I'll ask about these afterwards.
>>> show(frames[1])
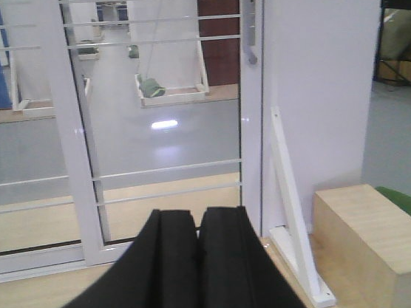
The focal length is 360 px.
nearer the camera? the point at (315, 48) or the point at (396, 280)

The point at (396, 280) is closer.

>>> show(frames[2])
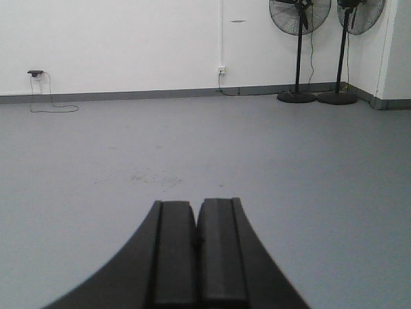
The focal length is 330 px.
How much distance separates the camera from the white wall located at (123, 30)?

Looks like 3.55 m.

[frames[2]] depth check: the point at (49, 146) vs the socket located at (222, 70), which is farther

That would be the socket located at (222, 70).

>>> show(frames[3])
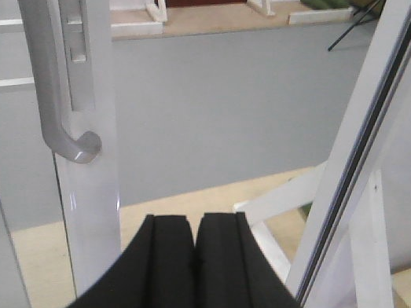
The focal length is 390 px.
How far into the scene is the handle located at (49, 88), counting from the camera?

0.39 m, roughly.

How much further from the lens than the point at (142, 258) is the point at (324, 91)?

Around 2.19 m deeper.

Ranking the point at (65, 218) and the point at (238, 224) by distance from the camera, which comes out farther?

The point at (65, 218) is further away.

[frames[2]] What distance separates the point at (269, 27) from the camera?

3.61 m.

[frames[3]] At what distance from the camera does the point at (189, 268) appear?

Depth: 0.09 m.

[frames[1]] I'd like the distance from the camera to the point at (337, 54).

1.35 m from the camera.

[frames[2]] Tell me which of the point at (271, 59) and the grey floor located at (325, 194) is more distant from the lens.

The point at (271, 59) is deeper.

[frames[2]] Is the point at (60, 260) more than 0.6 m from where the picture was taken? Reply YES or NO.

YES

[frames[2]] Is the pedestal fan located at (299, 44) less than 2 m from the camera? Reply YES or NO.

NO

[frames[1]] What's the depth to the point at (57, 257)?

1.42 m from the camera.

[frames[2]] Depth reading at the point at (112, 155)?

I'd estimate 2.40 m.

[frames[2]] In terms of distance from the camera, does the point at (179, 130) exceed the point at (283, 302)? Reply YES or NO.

YES

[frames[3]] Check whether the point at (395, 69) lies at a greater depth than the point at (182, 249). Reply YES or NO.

YES

